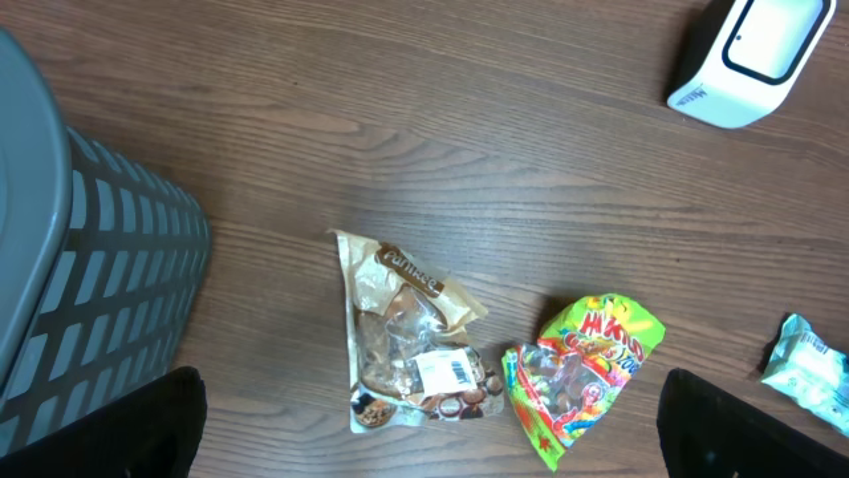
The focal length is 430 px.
which is nearer, the grey slatted bin or the packet at (567, 373)
Answer:
the grey slatted bin
In the real world, how wide is the packet at (567, 373)? Roughly is fine.
Answer:
92 millimetres
Okay, and how long is the packet at (567, 373)? Roughly is fine.
Answer:
154 millimetres
Measure how far the packet at (567, 373) and the grey slatted bin at (104, 230) are from each other. Roughly is fine.
Answer:
370 millimetres
